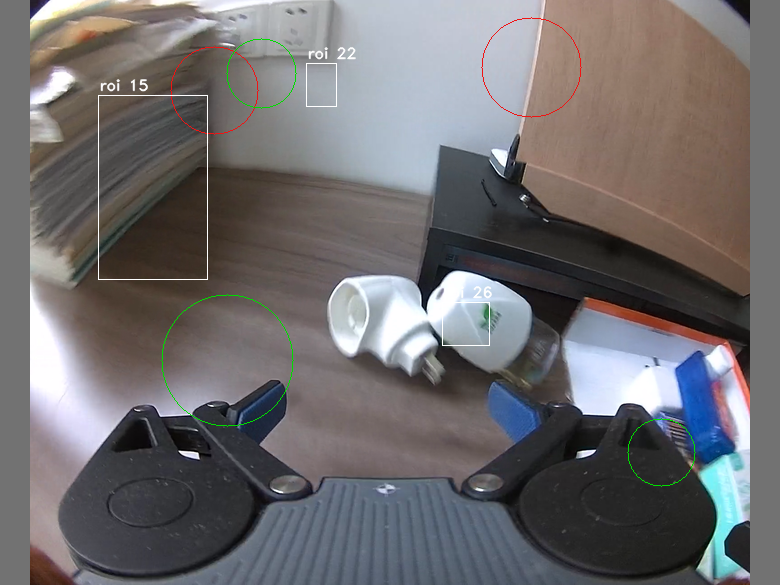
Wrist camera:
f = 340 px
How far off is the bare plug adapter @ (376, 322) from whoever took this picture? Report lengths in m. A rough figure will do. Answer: 0.20 metres
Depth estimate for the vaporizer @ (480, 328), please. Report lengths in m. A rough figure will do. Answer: 0.19 metres
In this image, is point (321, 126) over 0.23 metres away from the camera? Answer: Yes
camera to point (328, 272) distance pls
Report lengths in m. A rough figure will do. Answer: 0.29 metres
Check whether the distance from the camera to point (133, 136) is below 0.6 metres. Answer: Yes
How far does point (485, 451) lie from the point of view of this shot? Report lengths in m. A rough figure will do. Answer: 0.19 metres
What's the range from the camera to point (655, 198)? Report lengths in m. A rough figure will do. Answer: 0.23 metres
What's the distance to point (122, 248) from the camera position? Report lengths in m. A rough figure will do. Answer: 0.29 metres
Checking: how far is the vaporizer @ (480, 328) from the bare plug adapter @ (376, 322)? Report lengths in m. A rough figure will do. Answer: 0.06 metres
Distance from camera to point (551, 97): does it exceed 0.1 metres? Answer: Yes
